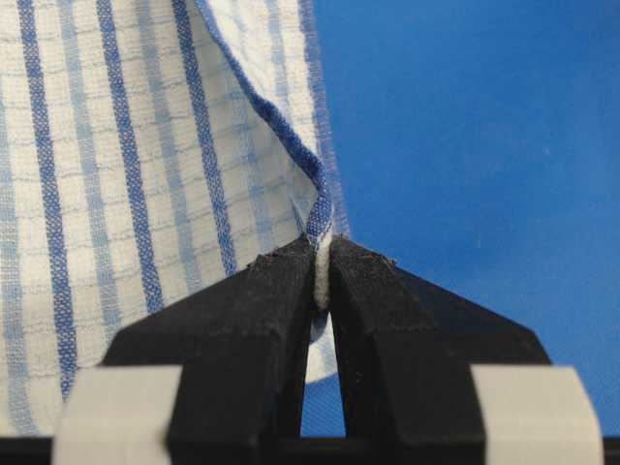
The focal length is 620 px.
[request] Please tell me whether the spot at (522,183) or the spot at (140,290) is farther from the camera.
[reply] the spot at (522,183)
[request] Please tell me whether the spot at (462,230) or the spot at (70,362) is farther from the camera.
[reply] the spot at (462,230)
[request] Give the 3D distance separating the spot at (217,186) and the spot at (462,230). Report lengths in inches.
[reply] roughly 3.9 inches
[request] Please determine how far apart the spot at (70,362) and the spot at (522,183) are. Report lengths in inches.
[reply] roughly 7.5 inches
[request] What's the distance from my viewpoint to the spot at (356,228)? Report lengths in inches.
[reply] roughly 9.4 inches
